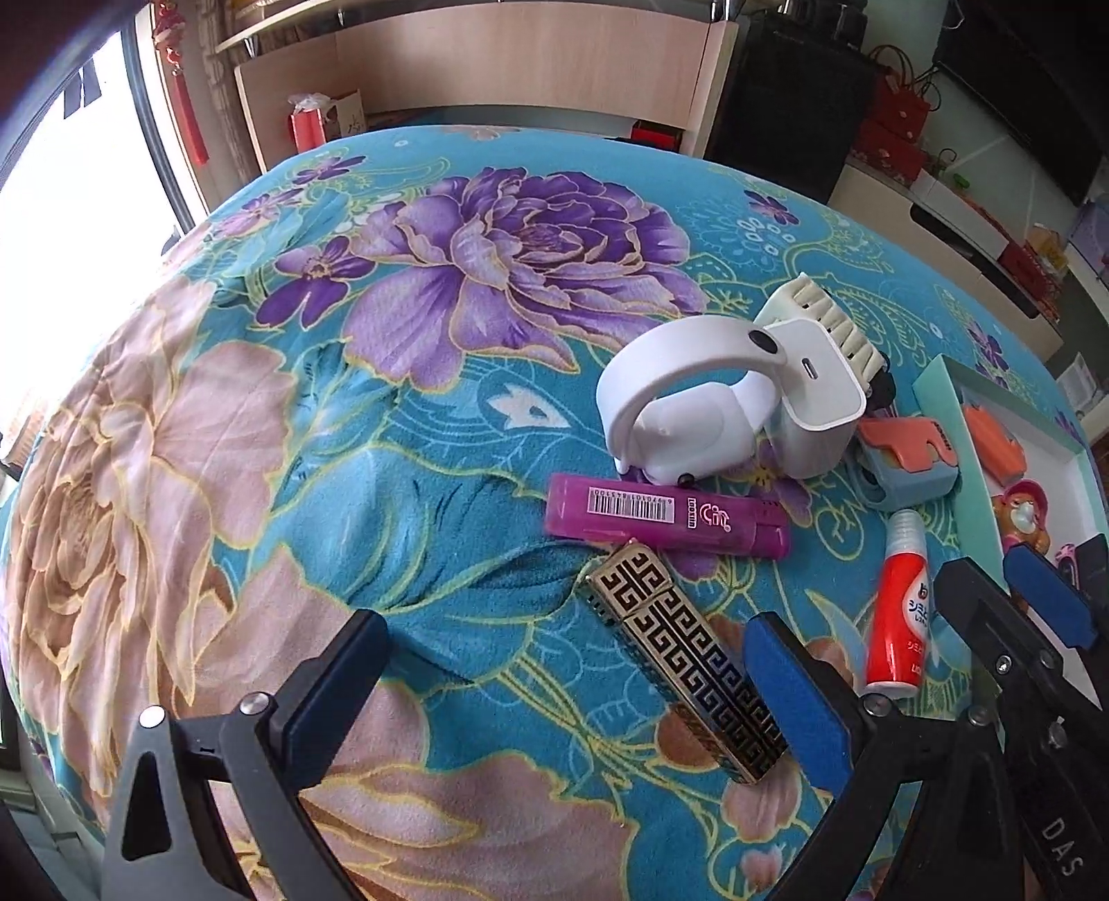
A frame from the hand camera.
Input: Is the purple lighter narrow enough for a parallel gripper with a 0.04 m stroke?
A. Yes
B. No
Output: A.
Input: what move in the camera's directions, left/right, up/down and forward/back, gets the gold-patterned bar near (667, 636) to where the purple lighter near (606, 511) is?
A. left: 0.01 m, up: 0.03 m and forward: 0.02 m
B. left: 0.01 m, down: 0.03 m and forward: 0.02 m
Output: A.
